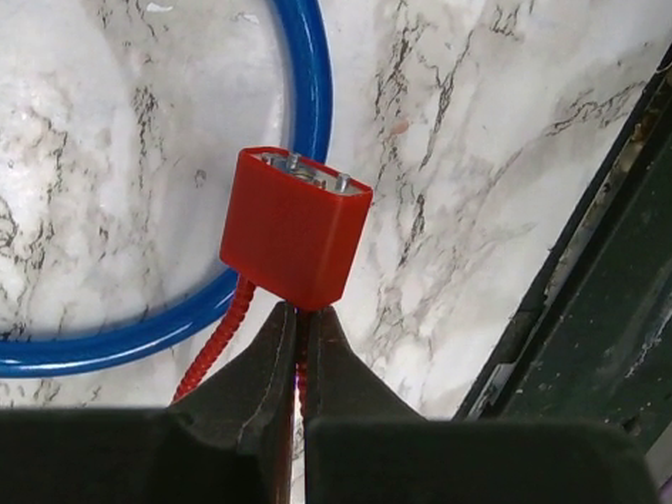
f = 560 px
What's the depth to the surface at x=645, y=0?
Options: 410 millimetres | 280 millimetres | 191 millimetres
191 millimetres
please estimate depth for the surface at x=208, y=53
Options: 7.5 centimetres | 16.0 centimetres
16.0 centimetres
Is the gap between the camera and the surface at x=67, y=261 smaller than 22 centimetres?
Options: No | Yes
Yes
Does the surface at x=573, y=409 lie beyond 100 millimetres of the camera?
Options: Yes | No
Yes
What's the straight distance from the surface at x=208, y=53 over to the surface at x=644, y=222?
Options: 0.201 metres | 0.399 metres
0.201 metres
